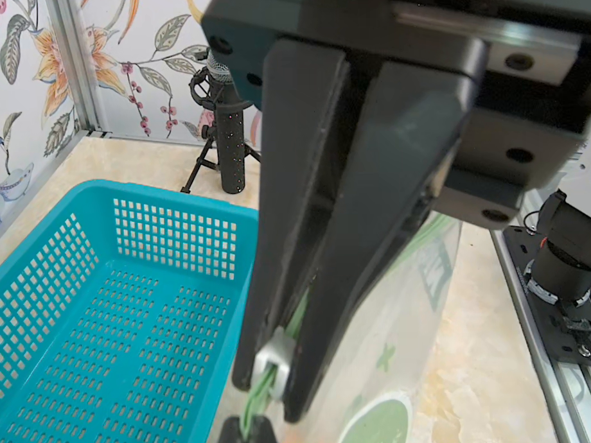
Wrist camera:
Give me the range from the camera to the spot at <138, 383>.
(A) 64.7 cm
(B) 31.7 cm
(C) 92.5 cm
(D) 45.3 cm

D

The spot at <138, 434> is it farther from camera than the spot at <581, 299>?
(A) Yes
(B) No

B

Check whether the spot at <309, 38> lies at a greater depth than the spot at <211, 244>.
(A) No
(B) Yes

A

Less than 20 cm between the lens and the spot at <236, 379>?
(A) No
(B) Yes

B

How far do you reckon the spot at <581, 299> is from the spot at <138, 434>?
(A) 30.7 cm
(B) 18.1 cm
(C) 52.1 cm

C

what depth is the spot at <236, 190> at
(A) 42.3 cm
(B) 68.4 cm

B

